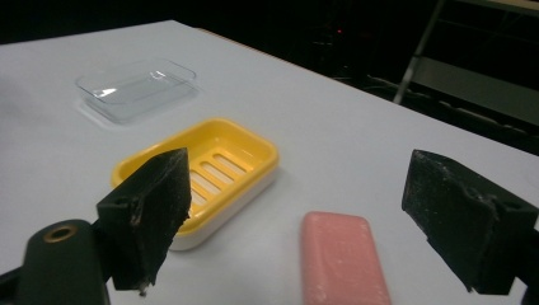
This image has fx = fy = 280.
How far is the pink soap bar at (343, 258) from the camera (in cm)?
19.3
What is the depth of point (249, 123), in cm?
36.0
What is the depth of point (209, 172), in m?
0.27
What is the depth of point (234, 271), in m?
0.20
